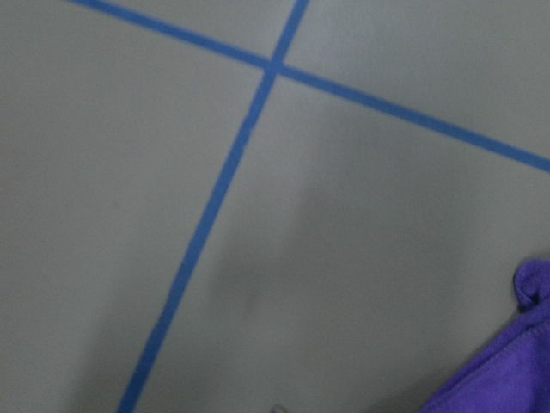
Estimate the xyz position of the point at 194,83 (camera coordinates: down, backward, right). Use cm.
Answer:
(-9.0, -29.2, -6.0)

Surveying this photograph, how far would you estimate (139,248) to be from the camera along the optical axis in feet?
0.883

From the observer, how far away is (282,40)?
11.82 inches

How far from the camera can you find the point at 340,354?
0.261 metres

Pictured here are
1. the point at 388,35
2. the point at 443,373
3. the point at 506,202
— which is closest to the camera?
the point at 443,373

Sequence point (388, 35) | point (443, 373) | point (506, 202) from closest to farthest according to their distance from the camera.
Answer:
point (443, 373) < point (506, 202) < point (388, 35)

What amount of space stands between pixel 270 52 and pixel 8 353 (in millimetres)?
272

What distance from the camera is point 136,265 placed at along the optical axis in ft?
0.876

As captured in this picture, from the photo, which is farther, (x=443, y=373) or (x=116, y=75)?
(x=116, y=75)

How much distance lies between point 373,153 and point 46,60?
0.817 ft

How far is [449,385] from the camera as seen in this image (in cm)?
25.5

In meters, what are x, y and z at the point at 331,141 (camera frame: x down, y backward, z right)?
(-0.046, -0.287, 0.040)

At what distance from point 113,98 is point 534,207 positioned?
31.3cm

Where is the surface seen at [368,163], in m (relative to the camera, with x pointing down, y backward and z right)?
(-0.030, -0.285, 0.066)

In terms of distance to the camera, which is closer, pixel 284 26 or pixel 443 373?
pixel 443 373

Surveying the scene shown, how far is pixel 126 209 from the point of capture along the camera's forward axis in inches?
10.77

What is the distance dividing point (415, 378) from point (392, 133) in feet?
0.551

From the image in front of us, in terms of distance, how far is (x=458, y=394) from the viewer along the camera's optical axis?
0.248 metres

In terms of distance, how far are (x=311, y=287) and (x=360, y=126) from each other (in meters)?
0.121

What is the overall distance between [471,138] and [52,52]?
0.315 meters

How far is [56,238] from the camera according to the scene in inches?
10.58

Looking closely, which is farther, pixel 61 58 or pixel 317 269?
pixel 61 58

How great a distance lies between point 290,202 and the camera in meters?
0.278
